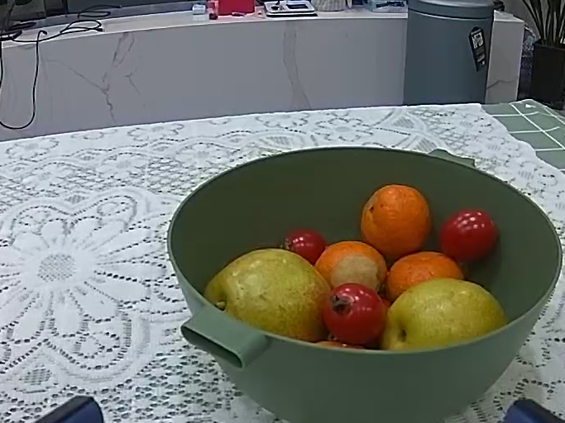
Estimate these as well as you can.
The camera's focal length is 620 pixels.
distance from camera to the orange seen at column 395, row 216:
36 centimeters
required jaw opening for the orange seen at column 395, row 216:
4 centimeters
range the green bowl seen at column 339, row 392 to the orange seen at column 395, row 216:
14 centimeters
